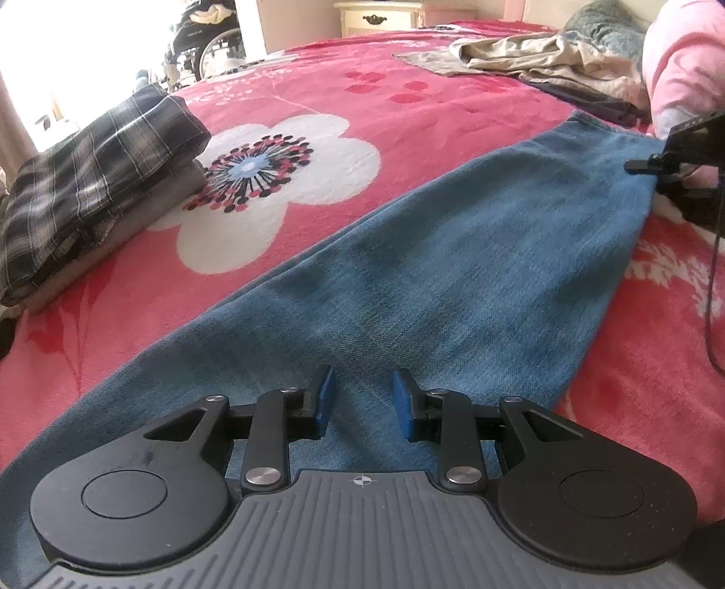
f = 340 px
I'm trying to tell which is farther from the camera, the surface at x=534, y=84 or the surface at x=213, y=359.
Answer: It would be the surface at x=534, y=84.
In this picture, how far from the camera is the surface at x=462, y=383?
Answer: Approximately 14.8 cm.
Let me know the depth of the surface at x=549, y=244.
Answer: Approximately 19.4 cm.
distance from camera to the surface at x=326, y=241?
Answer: I'd say 20.8 cm.
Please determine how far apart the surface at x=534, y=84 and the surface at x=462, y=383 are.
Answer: Roughly 52.3 cm.
